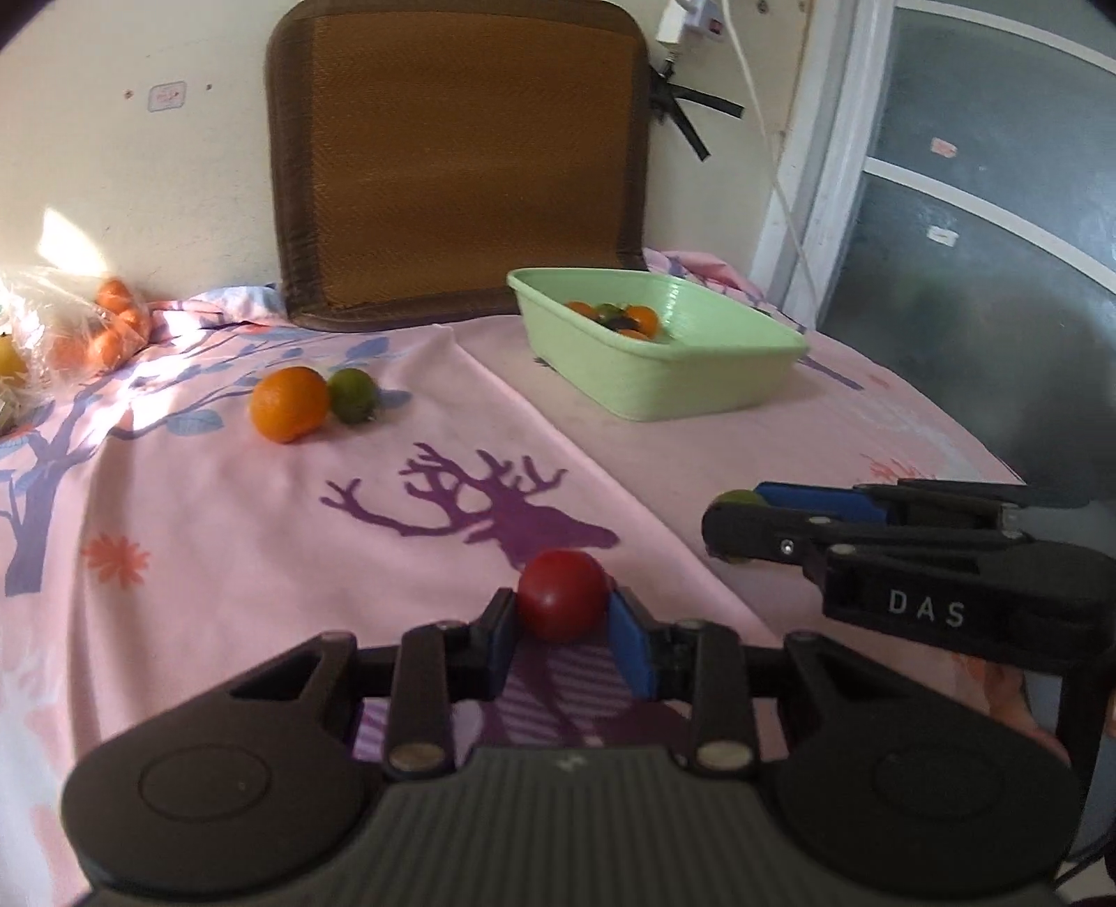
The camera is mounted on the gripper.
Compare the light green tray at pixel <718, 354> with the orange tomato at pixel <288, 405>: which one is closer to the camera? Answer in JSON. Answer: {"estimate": "orange tomato"}
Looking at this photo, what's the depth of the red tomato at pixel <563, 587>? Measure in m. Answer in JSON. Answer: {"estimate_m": 0.143}
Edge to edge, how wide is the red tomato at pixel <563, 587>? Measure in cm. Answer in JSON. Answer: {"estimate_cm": 2.6}
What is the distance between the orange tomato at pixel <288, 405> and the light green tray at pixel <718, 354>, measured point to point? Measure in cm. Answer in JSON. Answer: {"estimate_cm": 21.8}
